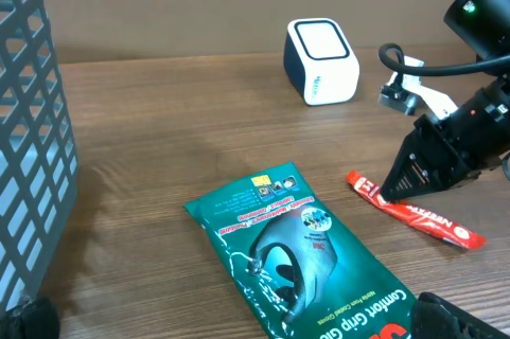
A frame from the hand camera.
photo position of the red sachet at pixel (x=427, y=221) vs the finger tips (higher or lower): Higher
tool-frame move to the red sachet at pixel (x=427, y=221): Right: 20.2 cm, then down: 11.5 cm, then forward: 23.9 cm
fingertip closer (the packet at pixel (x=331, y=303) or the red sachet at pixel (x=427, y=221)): The packet
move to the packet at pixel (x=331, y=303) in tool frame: Right: 7.9 cm, then down: 13.8 cm, then forward: 14.5 cm
